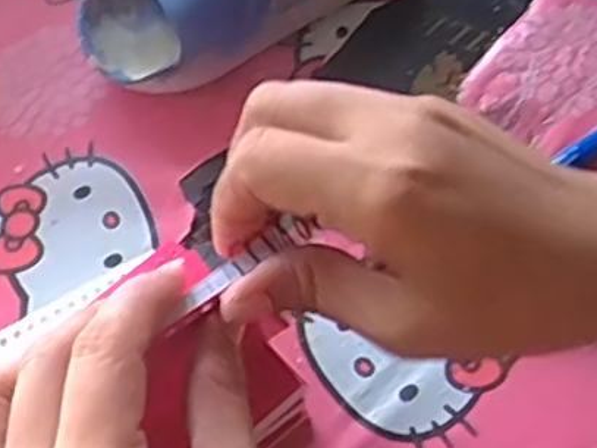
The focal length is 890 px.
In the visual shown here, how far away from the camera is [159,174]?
1.343 ft

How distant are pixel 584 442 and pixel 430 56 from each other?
0.194 metres

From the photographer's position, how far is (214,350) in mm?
264

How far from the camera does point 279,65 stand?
43.5 centimetres

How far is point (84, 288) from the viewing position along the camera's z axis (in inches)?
15.21

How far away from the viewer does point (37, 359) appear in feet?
0.784

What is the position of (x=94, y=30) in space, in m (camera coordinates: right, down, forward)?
(-0.101, -0.096, 0.432)

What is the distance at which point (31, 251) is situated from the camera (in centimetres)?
39.5

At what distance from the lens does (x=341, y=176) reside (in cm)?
22.9

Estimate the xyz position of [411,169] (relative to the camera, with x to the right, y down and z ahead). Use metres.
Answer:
(0.028, -0.014, 0.226)

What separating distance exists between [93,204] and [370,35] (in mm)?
159

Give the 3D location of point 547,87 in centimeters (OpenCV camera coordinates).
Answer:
(11.8, -6.5, 42.3)

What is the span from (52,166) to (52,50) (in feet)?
0.223

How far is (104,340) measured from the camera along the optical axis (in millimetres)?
231

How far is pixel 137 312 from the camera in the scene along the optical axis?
241 millimetres
